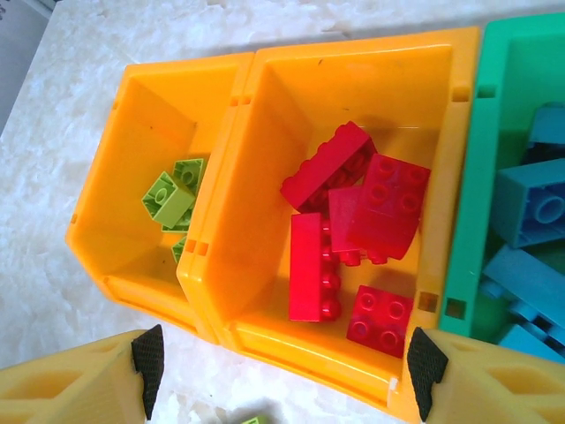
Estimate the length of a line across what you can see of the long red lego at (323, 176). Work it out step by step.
True span ≈ 6.3 cm
Edge pixels: (294, 206), (367, 134)
Span in the image = √((367 − 294)² + (206 − 134)²) = 103 px
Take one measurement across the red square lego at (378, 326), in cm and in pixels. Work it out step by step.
True span ≈ 3.1 cm
Edge pixels: (373, 348), (388, 292)
Span in the image = √((388 − 373)² + (348 − 292)²) = 58 px
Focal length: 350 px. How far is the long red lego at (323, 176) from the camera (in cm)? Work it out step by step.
Distance from the camera = focal length × true span ÷ span in the image = 350 × 6.3 ÷ 103 = 21.4 cm
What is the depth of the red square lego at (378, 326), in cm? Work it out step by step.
Distance from the camera = focal length × true span ÷ span in the image = 350 × 3.1 ÷ 58 = 18.7 cm
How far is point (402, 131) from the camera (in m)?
0.232
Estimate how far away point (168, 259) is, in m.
0.298
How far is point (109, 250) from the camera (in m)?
0.265
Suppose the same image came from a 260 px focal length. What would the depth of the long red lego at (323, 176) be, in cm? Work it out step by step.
Distance from the camera = focal length × true span ÷ span in the image = 260 × 6.3 ÷ 103 = 15.9 cm
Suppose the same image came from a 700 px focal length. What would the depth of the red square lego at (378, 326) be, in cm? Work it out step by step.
Distance from the camera = focal length × true span ÷ span in the image = 700 × 3.1 ÷ 58 = 37.4 cm
